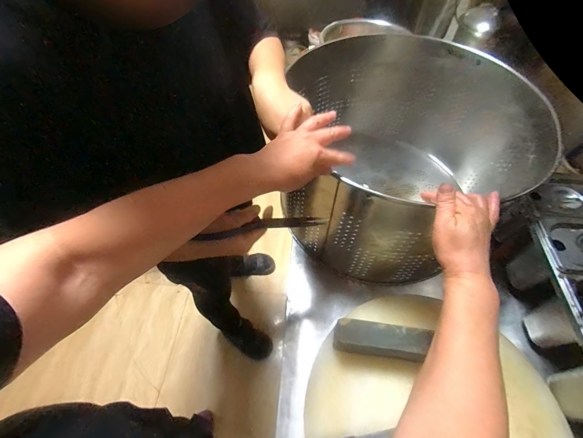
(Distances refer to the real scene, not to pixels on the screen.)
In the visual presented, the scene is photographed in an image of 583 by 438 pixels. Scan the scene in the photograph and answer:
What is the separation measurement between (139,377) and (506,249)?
4.947 feet

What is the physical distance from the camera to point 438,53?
25.90 inches

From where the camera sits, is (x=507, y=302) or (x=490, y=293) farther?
(x=507, y=302)

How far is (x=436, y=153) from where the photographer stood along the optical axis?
0.82m

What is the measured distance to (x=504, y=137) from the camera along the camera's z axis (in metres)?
0.61

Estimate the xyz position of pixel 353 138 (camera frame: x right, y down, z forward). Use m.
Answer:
(0.202, -0.260, 0.935)

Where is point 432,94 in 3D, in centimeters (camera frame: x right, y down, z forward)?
(36.0, -31.9, 73.8)

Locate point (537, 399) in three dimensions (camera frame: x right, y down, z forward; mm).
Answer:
(398, 292, 465)

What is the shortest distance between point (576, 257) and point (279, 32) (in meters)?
2.34

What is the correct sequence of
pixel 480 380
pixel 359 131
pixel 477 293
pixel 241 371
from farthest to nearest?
pixel 241 371 > pixel 359 131 > pixel 477 293 > pixel 480 380

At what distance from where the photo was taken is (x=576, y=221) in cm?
54.0

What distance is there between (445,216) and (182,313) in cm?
138.2

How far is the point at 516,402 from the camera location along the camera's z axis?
477 millimetres

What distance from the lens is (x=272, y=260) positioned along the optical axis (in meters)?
1.56

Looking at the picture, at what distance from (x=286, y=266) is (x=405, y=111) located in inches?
39.58

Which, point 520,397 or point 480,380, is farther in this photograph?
point 520,397

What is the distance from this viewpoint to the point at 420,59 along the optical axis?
67.9 cm

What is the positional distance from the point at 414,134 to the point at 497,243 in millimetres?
373

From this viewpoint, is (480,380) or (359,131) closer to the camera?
(480,380)

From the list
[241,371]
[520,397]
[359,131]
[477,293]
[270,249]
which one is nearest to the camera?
[477,293]

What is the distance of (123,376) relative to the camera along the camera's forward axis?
133.1cm

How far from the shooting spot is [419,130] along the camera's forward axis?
0.82 meters

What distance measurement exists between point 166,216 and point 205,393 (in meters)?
1.31
